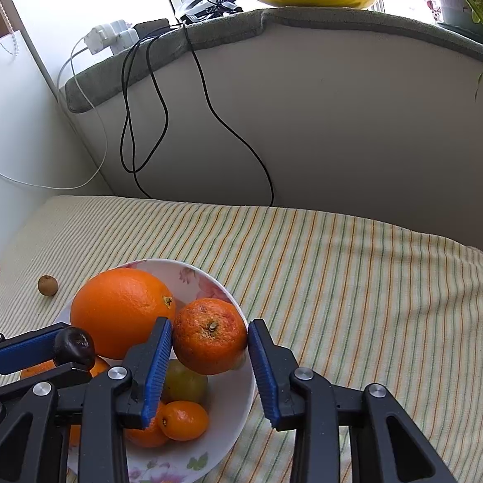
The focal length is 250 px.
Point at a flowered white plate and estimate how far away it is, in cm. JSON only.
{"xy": [234, 413], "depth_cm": 12.1}
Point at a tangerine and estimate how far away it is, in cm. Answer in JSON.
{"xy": [209, 343], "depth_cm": 10.9}
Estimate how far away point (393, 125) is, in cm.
21.2
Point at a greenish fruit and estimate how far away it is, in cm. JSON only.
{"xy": [187, 384], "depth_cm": 13.5}
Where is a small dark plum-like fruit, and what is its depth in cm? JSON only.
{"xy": [74, 343], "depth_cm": 10.1}
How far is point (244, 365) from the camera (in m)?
0.138
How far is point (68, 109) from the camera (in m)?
0.407
